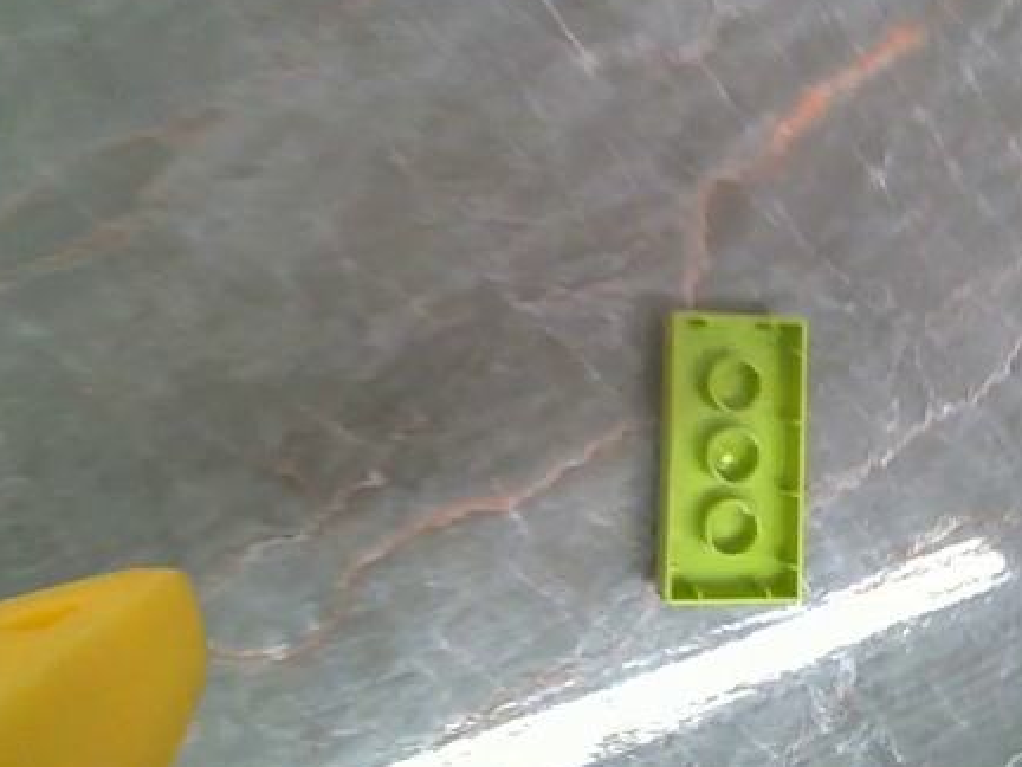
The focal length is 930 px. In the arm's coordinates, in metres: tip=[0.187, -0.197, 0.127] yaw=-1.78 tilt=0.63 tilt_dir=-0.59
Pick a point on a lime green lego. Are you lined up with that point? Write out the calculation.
Lime green lego: at (732, 458)
Where the gripper would land, going straight down: (526, 492)
Offset right in the image: about 0.045 m
Offset up in the image: about 0.008 m
Image right, in the arm's axes = (cos(yaw), sin(yaw)) = (cos(-1.78), sin(-1.78)) = (-0.208, -0.978)
Image up, in the arm's axes = (-sin(yaw), cos(yaw)) = (0.978, -0.208)
Move = offset right * image right + offset up * image up = 0.045 * (-0.208, -0.978) + 0.008 * (0.978, -0.208) = (-0.002, -0.046) m
Target = tip + move = (0.187, -0.197) + (-0.002, -0.046) = (0.185, -0.243) m
Distance to move = sqrt((-0.002)^2 + (-0.046)^2) = 0.046 m
Lined up (within 0.02 m)? 0.046 >= 0.02, so no
